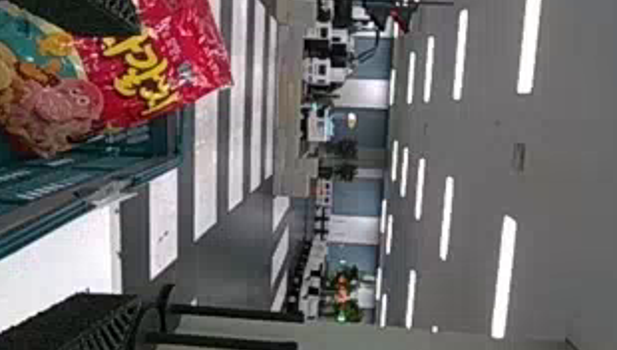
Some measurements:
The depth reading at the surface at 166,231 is 2.71 m.
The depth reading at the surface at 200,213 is 3.36 m.
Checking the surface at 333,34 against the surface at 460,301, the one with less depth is the surface at 460,301.
